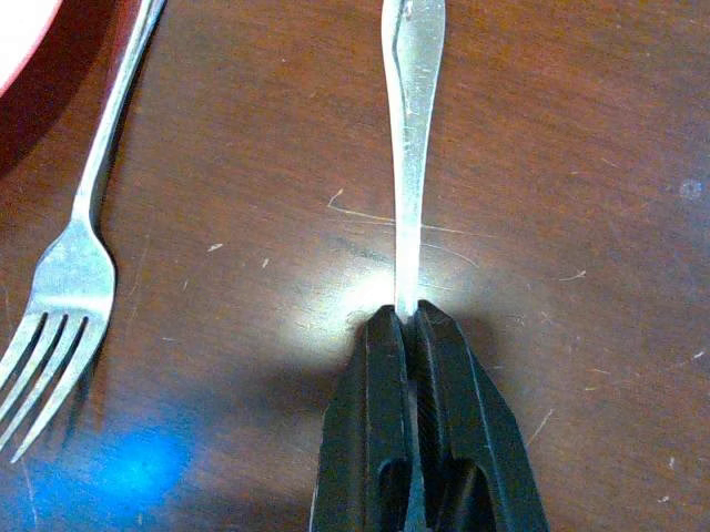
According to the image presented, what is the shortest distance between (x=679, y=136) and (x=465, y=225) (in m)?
0.060

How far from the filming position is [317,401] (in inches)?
4.38

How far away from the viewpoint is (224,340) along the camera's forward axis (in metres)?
0.114

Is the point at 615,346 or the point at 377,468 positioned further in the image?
the point at 615,346

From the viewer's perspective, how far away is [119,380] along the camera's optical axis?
0.113m

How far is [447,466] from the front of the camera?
65mm

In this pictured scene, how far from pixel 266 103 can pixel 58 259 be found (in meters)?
0.068

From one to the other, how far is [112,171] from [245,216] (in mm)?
38

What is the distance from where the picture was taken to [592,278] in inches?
4.38

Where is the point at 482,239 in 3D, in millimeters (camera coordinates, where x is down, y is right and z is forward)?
(-5, 32, 113)

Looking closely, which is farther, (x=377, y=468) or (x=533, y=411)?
(x=533, y=411)

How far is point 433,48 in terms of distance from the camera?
11.5 cm

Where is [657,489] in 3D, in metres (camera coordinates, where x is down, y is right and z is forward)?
(0.053, 0.071, 0.105)

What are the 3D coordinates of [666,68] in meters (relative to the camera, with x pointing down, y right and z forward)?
(-0.050, 0.081, 0.116)

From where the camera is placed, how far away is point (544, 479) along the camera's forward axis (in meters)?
0.106

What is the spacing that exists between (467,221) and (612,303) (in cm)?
4.1

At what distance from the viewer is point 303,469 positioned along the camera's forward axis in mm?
109

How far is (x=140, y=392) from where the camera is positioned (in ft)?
0.370

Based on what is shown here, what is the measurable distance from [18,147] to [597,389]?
0.534ft

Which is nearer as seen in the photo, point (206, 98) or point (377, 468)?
point (377, 468)

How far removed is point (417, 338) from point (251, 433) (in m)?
0.049
